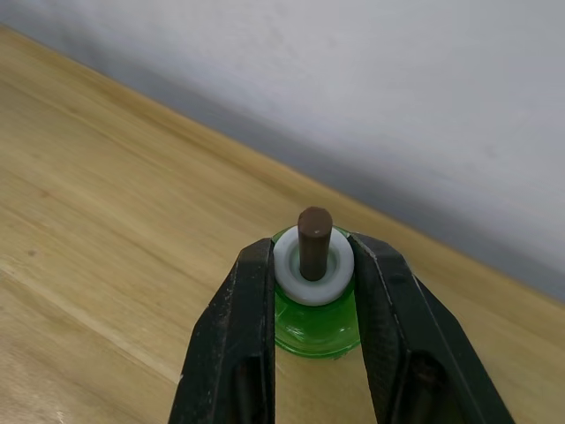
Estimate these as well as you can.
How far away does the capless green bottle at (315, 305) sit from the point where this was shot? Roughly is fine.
0.09 metres
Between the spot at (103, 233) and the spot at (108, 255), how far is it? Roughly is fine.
0.01 metres
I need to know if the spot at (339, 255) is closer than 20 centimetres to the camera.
yes
